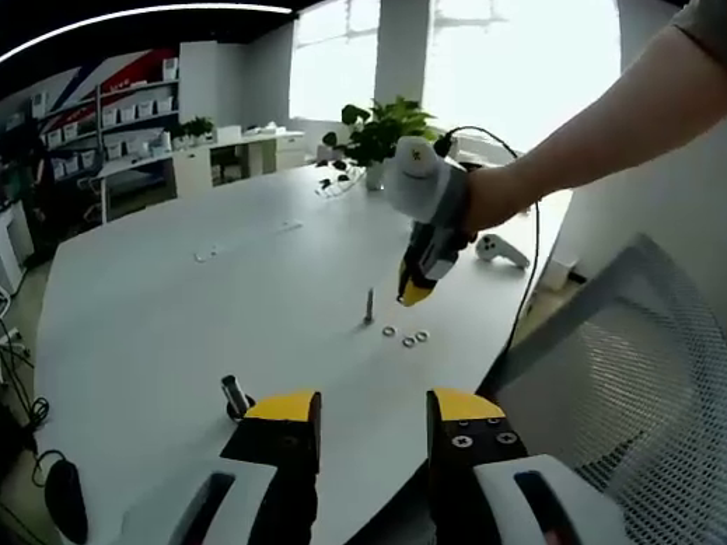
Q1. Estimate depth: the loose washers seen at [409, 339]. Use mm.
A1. Around 421 millimetres.

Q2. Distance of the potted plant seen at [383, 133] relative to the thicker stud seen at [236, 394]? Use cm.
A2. My estimate is 91.9 centimetres.

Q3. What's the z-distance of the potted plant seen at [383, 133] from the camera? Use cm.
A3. I'd estimate 93.5 centimetres.

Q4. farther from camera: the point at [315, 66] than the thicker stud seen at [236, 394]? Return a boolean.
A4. True

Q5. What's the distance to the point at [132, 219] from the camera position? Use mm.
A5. 818 millimetres from the camera.

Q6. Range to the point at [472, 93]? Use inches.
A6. It's roughly 85.0 inches from the lens.

